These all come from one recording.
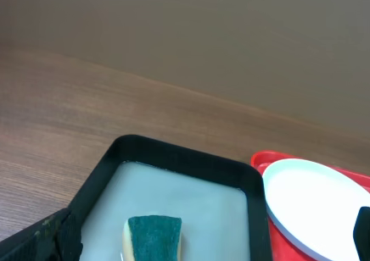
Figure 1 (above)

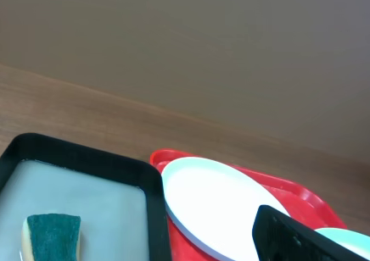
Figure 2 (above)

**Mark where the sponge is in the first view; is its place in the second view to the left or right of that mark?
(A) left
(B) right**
A

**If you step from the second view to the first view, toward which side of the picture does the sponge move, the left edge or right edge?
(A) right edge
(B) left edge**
A

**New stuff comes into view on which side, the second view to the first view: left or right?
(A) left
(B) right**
A

